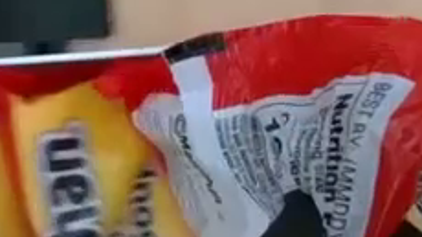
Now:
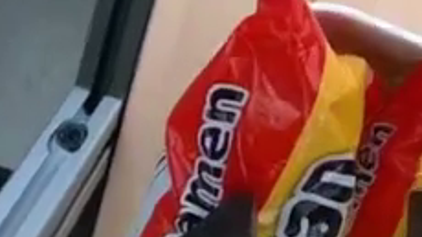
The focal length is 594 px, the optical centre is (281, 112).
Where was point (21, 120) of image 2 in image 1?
hidden
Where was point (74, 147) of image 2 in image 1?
hidden
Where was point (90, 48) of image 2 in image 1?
hidden
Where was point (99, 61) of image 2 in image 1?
hidden
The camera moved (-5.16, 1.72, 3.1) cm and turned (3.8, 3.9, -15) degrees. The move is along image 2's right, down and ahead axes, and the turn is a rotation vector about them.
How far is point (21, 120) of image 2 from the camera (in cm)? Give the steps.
Match in image 1: hidden, so can't triangulate
Estimated depth ≈ 98.3 cm
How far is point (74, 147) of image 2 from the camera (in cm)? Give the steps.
Match in image 1: hidden, so can't triangulate
Estimated depth ≈ 19.1 cm
